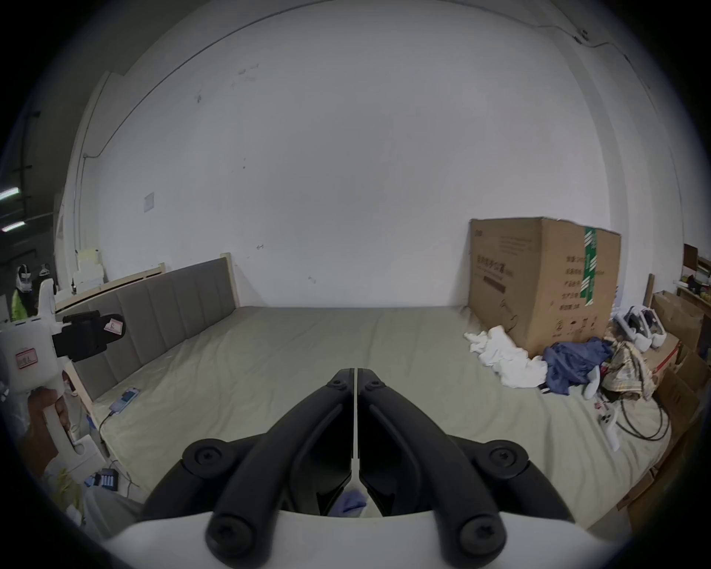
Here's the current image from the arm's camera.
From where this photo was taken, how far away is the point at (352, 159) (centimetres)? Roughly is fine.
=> Approximately 103 cm.
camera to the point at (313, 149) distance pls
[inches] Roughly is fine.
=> It's roughly 41 in from the lens.
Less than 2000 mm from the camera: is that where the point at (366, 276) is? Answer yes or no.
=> Yes.
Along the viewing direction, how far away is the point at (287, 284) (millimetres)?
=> Depth: 1278 mm.
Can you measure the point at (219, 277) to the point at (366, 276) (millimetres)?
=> Around 928 mm, point to point.
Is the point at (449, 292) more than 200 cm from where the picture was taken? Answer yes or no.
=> No.
